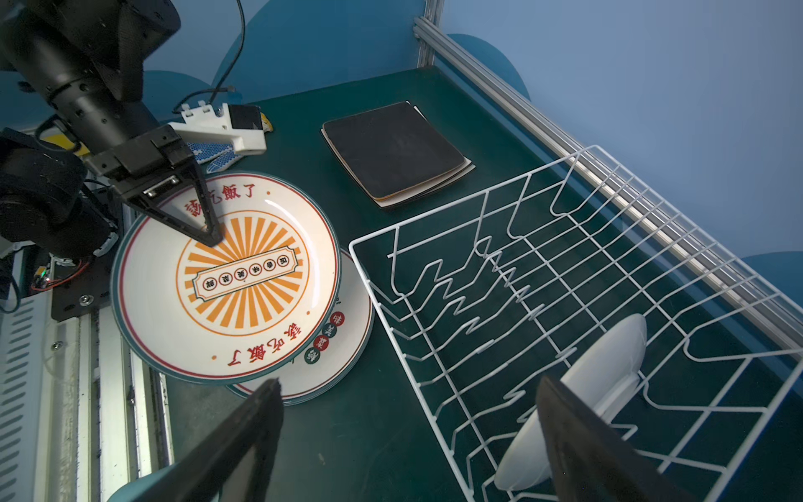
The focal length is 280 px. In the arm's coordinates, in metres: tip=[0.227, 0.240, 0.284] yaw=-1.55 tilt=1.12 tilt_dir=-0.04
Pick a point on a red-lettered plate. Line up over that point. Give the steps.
Red-lettered plate: at (347, 347)
Where the gripper would land: (371, 436)
Offset right in the picture ≈ -0.035 m
Offset up in the picture ≈ 0.084 m
Picture right, in the arm's axes = (cos(yaw), sin(yaw)) = (cos(-1.55), sin(-1.55)) = (0.021, -1.000)
Picture up, in the arm's axes = (-sin(yaw), cos(yaw)) = (1.000, 0.021)
Move = offset right · picture right + offset up · picture up = -0.035 · (0.021, -1.000) + 0.084 · (1.000, 0.021) = (0.083, 0.037) m
Target = tip + move = (0.227, 0.240) + (0.083, 0.037) = (0.310, 0.277) m
Distance to move = √(0.083² + 0.037²) = 0.091 m
Lined up to begin with (within 0.02 m)? 0.091 ≥ 0.02, so no
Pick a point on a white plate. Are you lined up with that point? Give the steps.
White plate: at (608, 378)
Where the gripper would land: (371, 436)
Offset right in the picture ≈ 0.167 m
Offset up in the picture ≈ 0.025 m
Picture right, in the arm's axes = (cos(yaw), sin(yaw)) = (cos(-1.55), sin(-1.55)) = (0.021, -1.000)
Picture up, in the arm's axes = (-sin(yaw), cos(yaw)) = (1.000, 0.021)
Move = offset right · picture right + offset up · picture up = 0.167 · (0.021, -1.000) + 0.025 · (1.000, 0.021) = (0.029, -0.166) m
Target = tip + move = (0.227, 0.240) + (0.029, -0.166) = (0.256, 0.074) m
Distance to move = √(0.029² + (-0.166)²) = 0.169 m
Lined up (within 0.02 m)? 0.169 ≥ 0.02, so no
